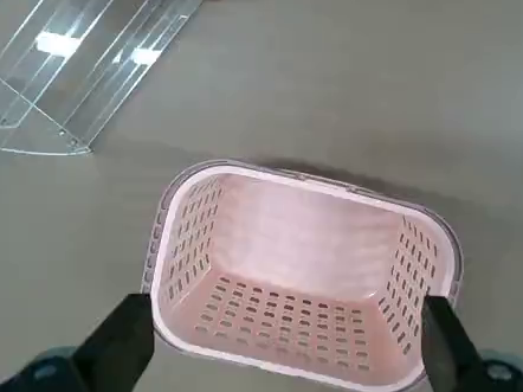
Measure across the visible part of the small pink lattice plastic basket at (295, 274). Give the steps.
Real size ≈ 19.2 cm
Edge pixels: (280, 372), (323, 179)
Size in the image = sqrt((323 - 280)^2 + (372 - 179)^2) = 198 px
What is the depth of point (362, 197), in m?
0.447
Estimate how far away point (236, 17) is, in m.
0.591
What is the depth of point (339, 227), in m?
0.607
